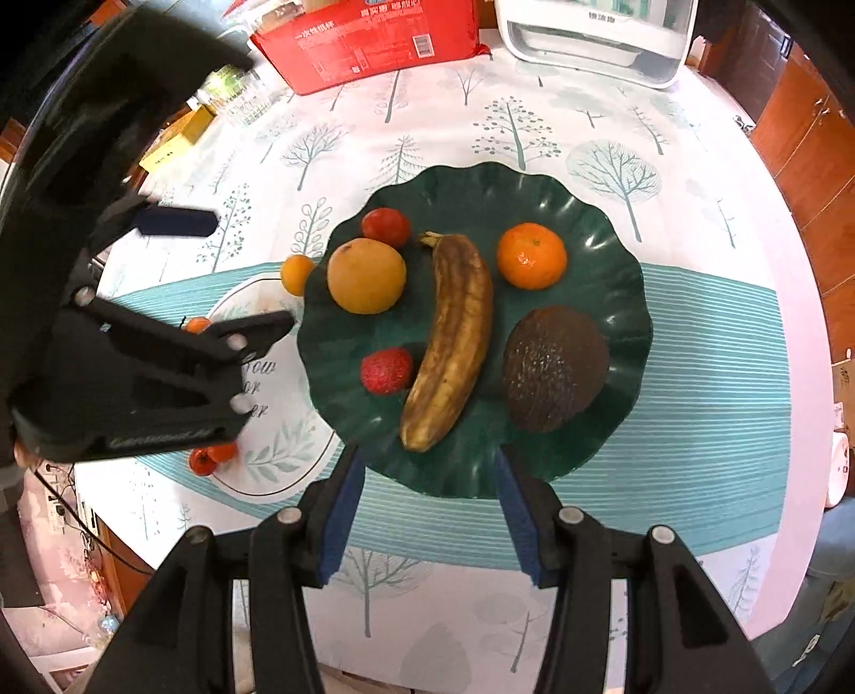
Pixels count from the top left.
**Question:** The dark avocado is the destination. Which way should the red lychee-like fruit at pixel (x=386, y=370) be pushed: left or right?
**Answer:** right

**Question:** Would the red lychee-like fruit at pixel (x=386, y=370) be narrow enough to fit between fingers spread 1 centimetre apart? Return a boolean.
**Answer:** false

**Question:** Express, in the camera's frame, the shift needed to bring the large yellow-orange fruit at pixel (x=366, y=275) to the location of the red lychee-like fruit at pixel (x=386, y=370): left/right, up/down, forward/back. Give it in cm.
**Answer:** 1.3 to the right, 5.8 down, 0.4 forward

**Question:** Quick one: in the image, is the red lychee-like fruit at pixel (x=386, y=370) right of the dark green scalloped plate at pixel (x=615, y=299) or left of it?
**Answer:** left

**Question:** On the screen, which way vertically is the red tomato-like fruit at pixel (x=386, y=226) from the red lychee-like fruit at pixel (x=386, y=370)? Up or down?
**Answer:** up

**Question:** In comparison with the dark green scalloped plate at pixel (x=615, y=299), is the browned banana positioned left or right in the photo?
**Answer:** left

**Question:** In the image, going from the mandarin to the red lychee-like fruit at pixel (x=386, y=370), is the direction up or down?
**Answer:** down

**Question:** Would a person carrying the browned banana over to the small orange fruit at pixel (x=297, y=274) have to move it toward the right or the left side of the photo?
**Answer:** left

